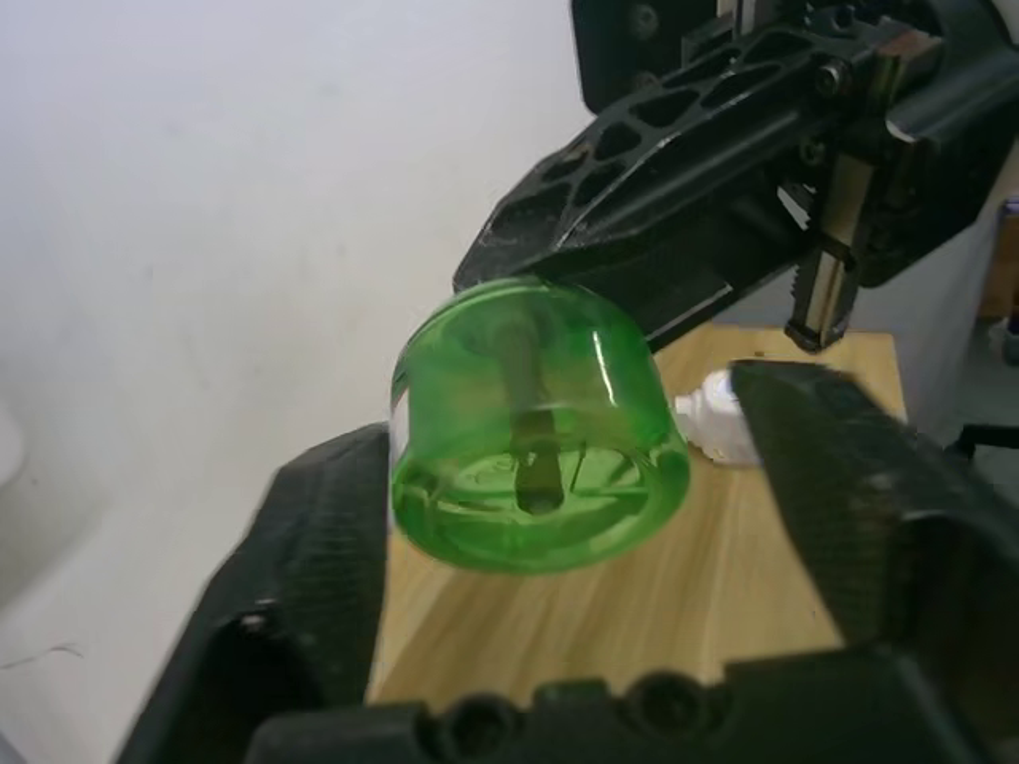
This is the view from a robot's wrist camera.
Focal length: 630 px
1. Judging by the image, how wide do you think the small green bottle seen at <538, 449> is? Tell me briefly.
4.2 cm
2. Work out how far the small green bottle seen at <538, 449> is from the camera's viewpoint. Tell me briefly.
Approximately 8.9 cm.
